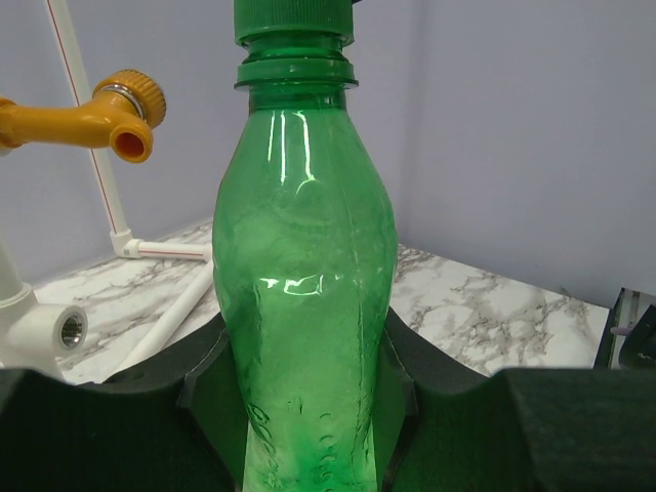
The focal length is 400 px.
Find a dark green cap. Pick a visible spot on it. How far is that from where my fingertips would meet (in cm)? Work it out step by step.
Where the fingertips would meet: pixel (313, 302), depth ≈ 14.9 cm
Dark green cap: pixel (256, 15), depth ≈ 8.9 cm
Ahead = object depth - fingertip depth = 8.9 - 14.9 = -6.0 cm
Right of the fingertips ≈ -1.0 cm
Down from the fingertips ≈ -7.1 cm
Total distance = √(ahead² + right² + down²) = √((-6.0)² + (-1.0)² + (-7.1)²) = 9.3 cm
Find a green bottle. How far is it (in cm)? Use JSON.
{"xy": [303, 241], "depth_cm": 9.2}
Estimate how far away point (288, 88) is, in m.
0.093
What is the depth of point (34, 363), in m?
0.287
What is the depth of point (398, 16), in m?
0.650
